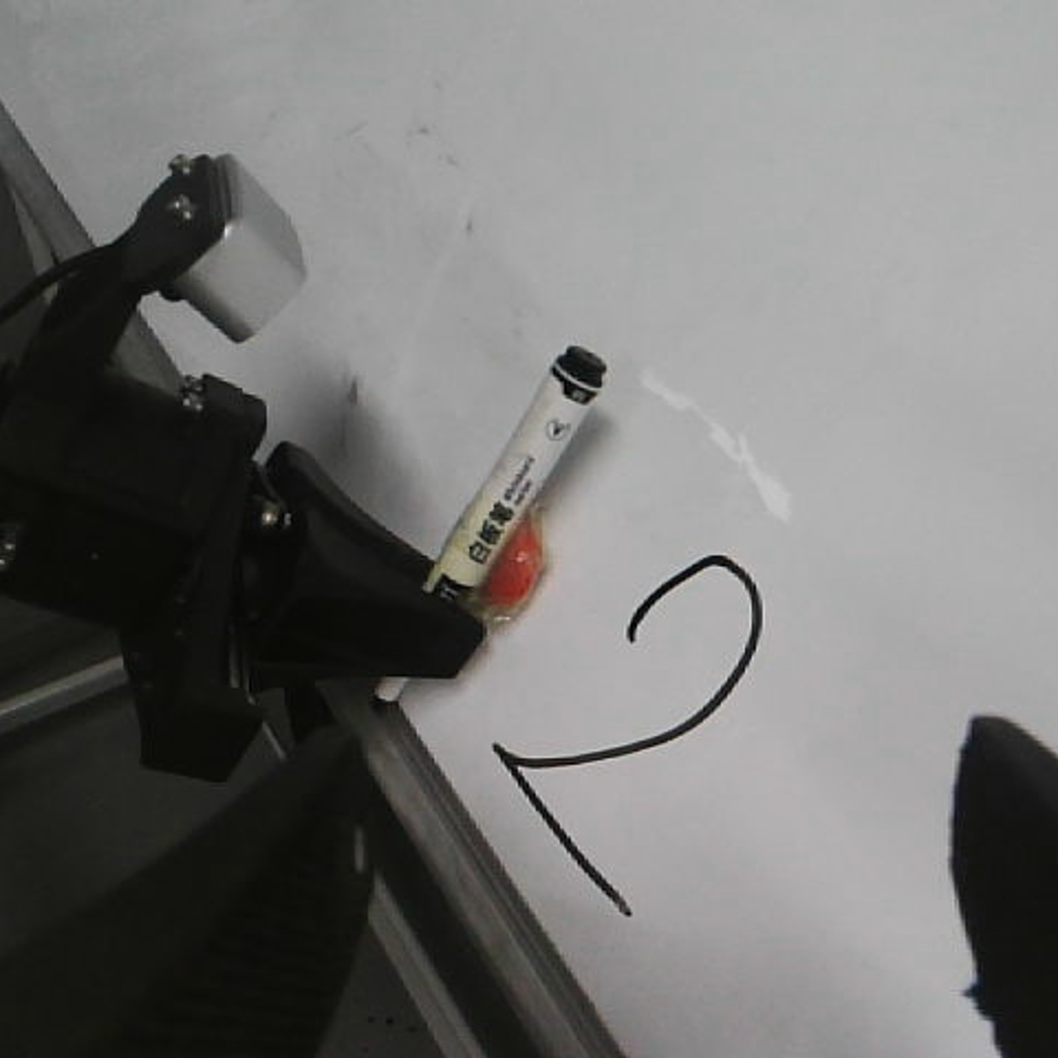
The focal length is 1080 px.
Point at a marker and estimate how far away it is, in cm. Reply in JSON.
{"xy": [552, 419], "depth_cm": 31.2}
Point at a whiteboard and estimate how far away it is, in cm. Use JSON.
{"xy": [973, 303], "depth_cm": 27.8}
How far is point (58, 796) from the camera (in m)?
1.25
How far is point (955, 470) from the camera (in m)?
0.27
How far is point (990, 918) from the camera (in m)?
0.10
